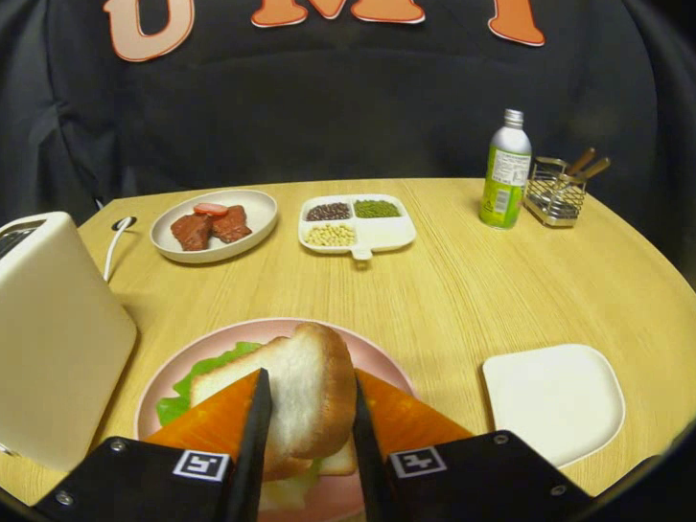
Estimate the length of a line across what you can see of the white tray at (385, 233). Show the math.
Real size ≈ 17.4 cm
Opposite edges: (298, 226), (414, 226)
Size in pixels = 414 - 298 = 116 px
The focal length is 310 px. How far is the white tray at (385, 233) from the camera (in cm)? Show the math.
Distance = focal length · real size / size in pixels = 310 · 17.4 / 116 = 46.5 cm
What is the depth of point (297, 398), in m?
0.11
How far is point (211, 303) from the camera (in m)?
0.35
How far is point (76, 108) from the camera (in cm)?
66.1
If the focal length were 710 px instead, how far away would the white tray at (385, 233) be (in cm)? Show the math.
Distance = focal length · real size / size in pixels = 710 · 17.4 / 116 = 106.5 cm
